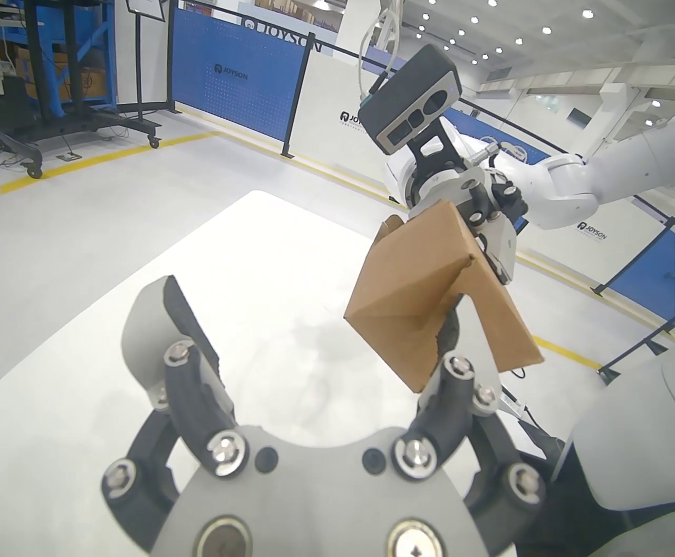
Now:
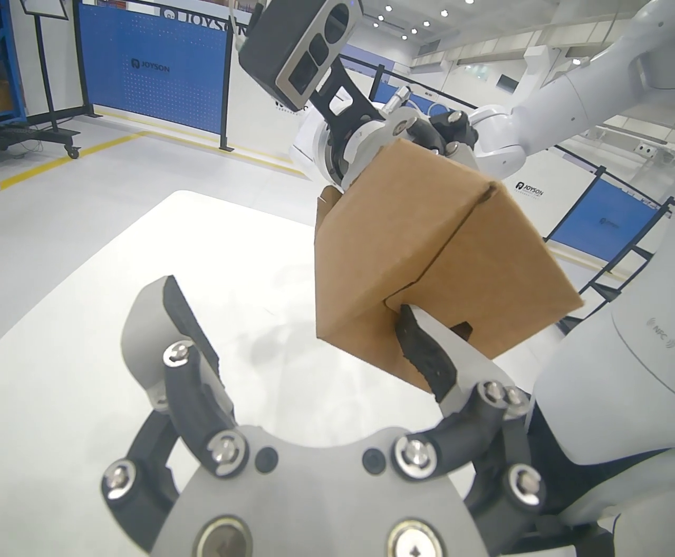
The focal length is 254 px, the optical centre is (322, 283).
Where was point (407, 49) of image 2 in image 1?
[475, 74]
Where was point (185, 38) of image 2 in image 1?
[265, 50]
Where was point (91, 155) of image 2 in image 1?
[169, 147]
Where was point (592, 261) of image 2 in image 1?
[650, 317]
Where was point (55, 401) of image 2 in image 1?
hidden
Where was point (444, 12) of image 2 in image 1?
[519, 41]
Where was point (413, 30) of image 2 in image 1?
[484, 56]
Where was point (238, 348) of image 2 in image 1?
[299, 337]
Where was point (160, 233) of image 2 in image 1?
[239, 227]
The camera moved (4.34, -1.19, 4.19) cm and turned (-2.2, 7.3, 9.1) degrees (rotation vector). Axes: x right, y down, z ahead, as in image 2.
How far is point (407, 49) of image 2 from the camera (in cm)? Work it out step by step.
In image 1: (475, 74)
Lens distortion: too large to triangulate
Depth by eye ≈ 463.1 cm
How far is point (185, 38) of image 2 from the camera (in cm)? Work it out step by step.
In image 1: (265, 50)
Lens distortion: too large to triangulate
Depth by eye ≈ 220.6 cm
